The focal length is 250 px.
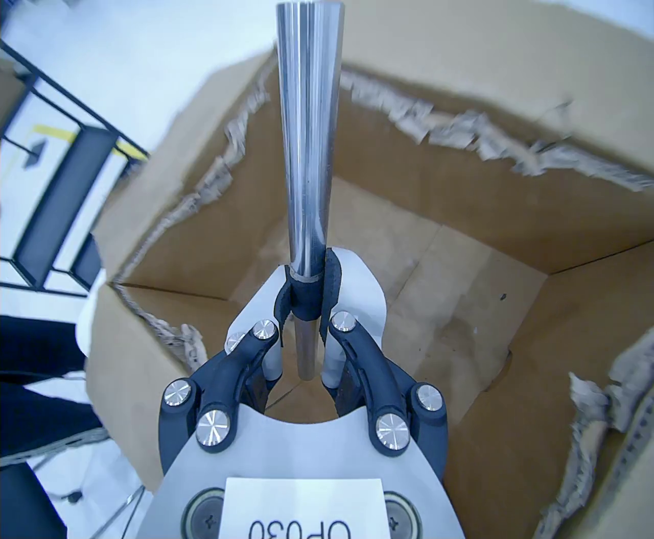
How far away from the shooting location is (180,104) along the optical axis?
57.09 inches

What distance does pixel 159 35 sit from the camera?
5.576ft

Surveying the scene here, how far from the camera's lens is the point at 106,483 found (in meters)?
1.030

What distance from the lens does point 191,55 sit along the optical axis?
1.526m

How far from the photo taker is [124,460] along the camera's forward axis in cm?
104.1

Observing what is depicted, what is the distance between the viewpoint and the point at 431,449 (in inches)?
2.96
